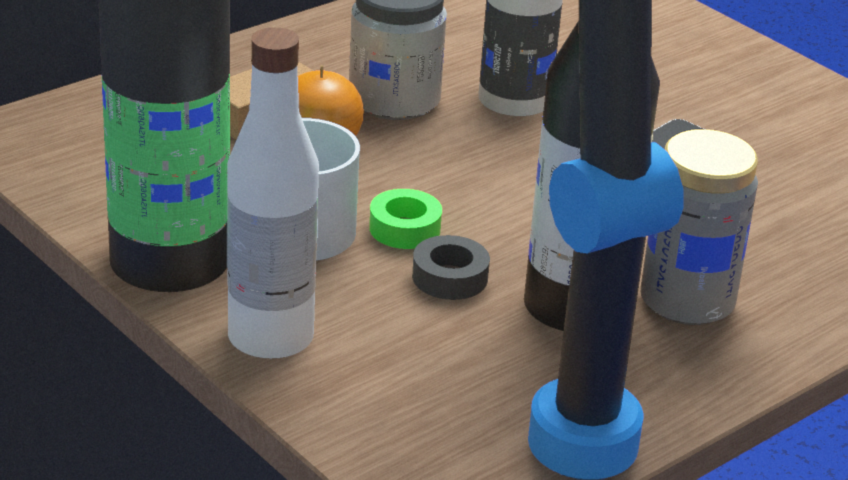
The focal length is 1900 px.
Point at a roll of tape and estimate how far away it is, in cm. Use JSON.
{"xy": [448, 278], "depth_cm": 136.2}
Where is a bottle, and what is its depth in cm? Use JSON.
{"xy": [272, 209], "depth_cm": 123.5}
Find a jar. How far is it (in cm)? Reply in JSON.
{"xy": [705, 231], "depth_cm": 131.1}
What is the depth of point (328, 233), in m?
1.396
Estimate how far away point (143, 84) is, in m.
1.267
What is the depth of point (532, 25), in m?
1.554
